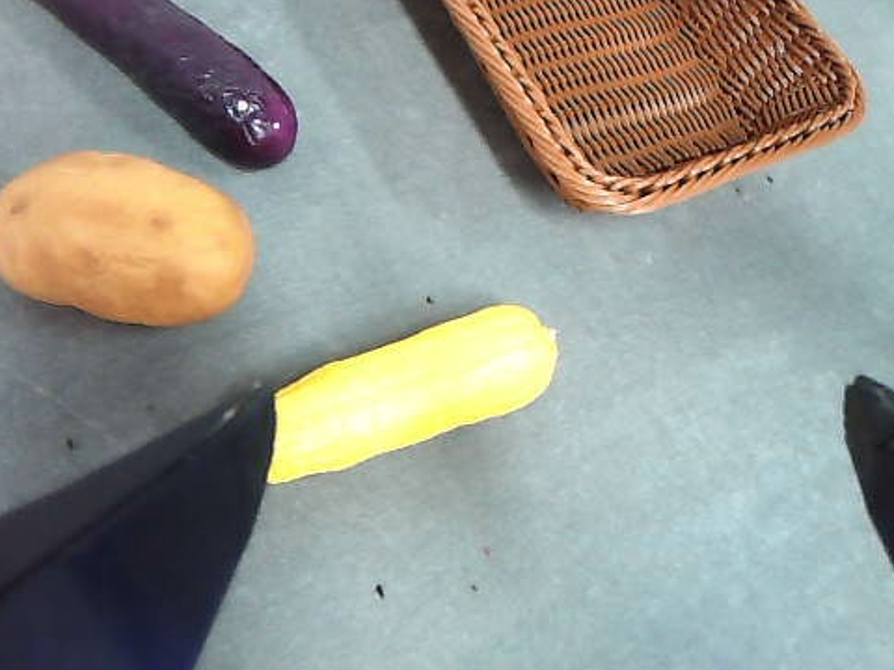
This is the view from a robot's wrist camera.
Input: To get my fingers lined up with the small dark purple eggplant at 190,69, which way and how far do I move sideways, in millimetres?
Output: left 161
Input: To get my fingers lined up with the potato at 121,237, which way and how far do I move sideways, in millimetres?
Output: left 156
Input: tcp to the small dark purple eggplant at 190,69 along the approach axis, how far
In millimetres, please. Number only.
Output: 255
Input: From the fingertips, how far forward (along the gripper axis) is the potato at 121,237, in millimetres? Number only.
Output: 167
